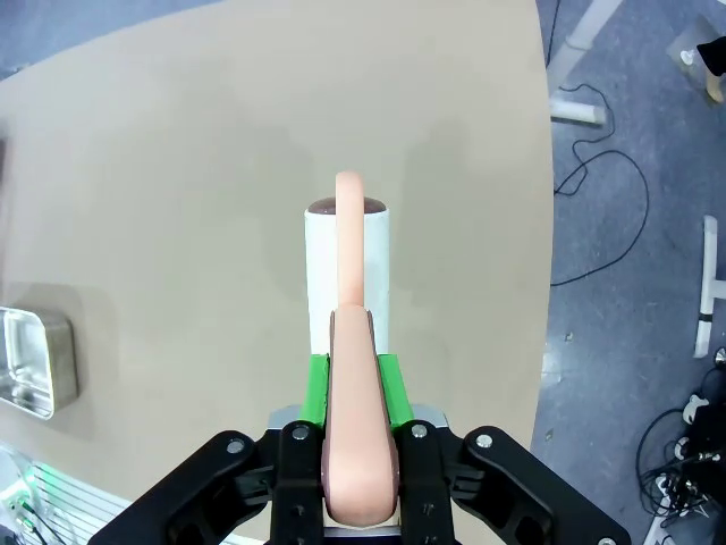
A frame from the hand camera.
Q1. Work out how far the tabletop at column 170, row 172 is from the camera's viewpoint. Report lengths in centimetres.
A1. 38.3

Q2. How far do you reckon the lint roller at column 348, row 266 is from the point at column 335, row 412 in centimetres?
A2. 6.8

Q3. Where along the depth axis is the point at column 540, row 335, counting from the camera in centimetres?
A3. 34.4

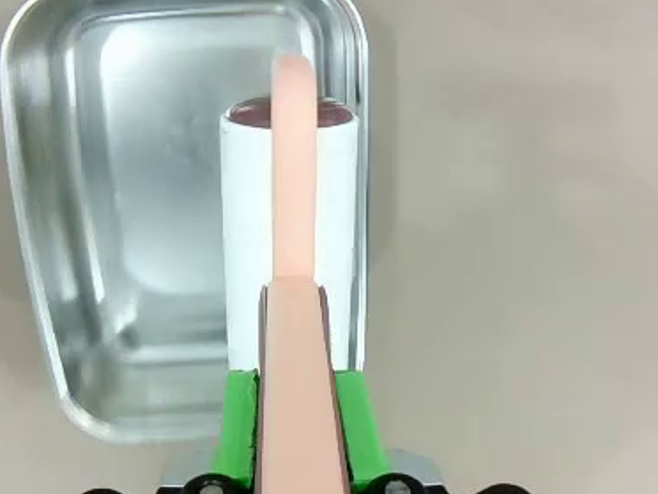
Q4. Work out how far the brown table at column 591, row 177 is from the camera's viewpoint. Report lengths in centimetres.
A4. 30.7

Q5. How far do you reckon the small steel pan at column 105, row 177 is from the lint roller at column 294, row 195 in centimetres?
A5. 14.3

Q6. Where along the depth axis is the small steel pan at column 105, row 177, counting from the camera in centimetres?
A6. 27.1

